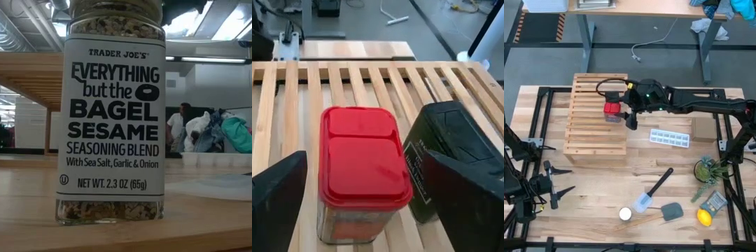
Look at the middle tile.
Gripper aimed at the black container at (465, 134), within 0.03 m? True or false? false
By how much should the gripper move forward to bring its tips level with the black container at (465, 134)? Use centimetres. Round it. 3 cm
